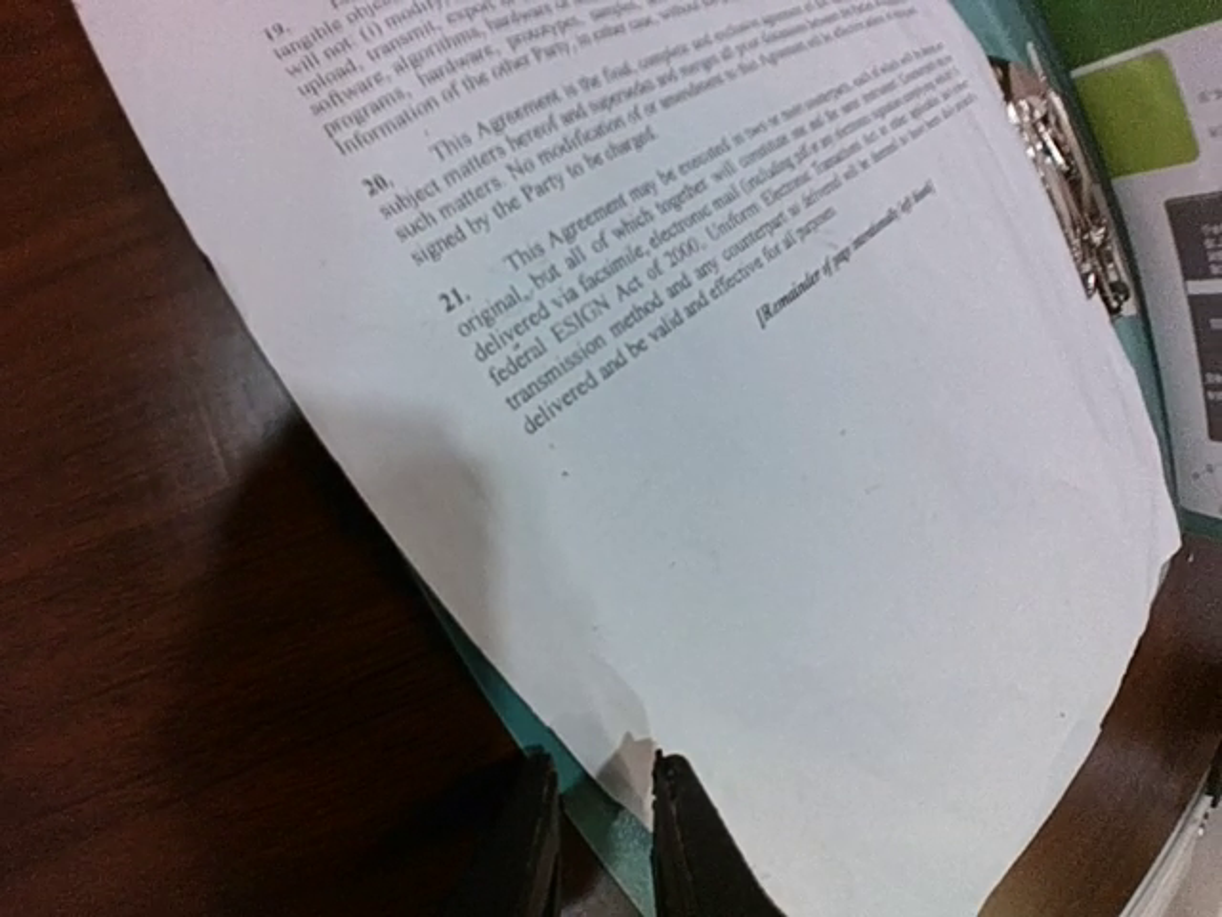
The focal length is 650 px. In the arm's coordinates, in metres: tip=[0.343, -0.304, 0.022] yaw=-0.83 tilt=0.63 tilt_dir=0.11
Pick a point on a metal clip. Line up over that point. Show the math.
Metal clip: at (1037, 109)
Going straight down, the gripper lands at: (597, 774)
Error right in the image ≈ 0.164 m
Error up in the image ≈ 0.176 m
Image right, in the arm's axes = (cos(yaw), sin(yaw)) = (cos(-0.83), sin(-0.83)) = (0.675, -0.738)
Image up, in the arm's axes = (-sin(yaw), cos(yaw)) = (0.738, 0.675)
Move = error right · image right + error up · image up = 0.164 · (0.675, -0.738) + 0.176 · (0.738, 0.675) = (0.241, -0.002) m
New position = tip + move = (0.343, -0.304) + (0.241, -0.002) = (0.584, -0.306) m
Length of the move = √(0.241² + (-0.002)²) = 0.241 m
Lined up to begin with (within 0.02 m)? 0.241 ≥ 0.02, so no
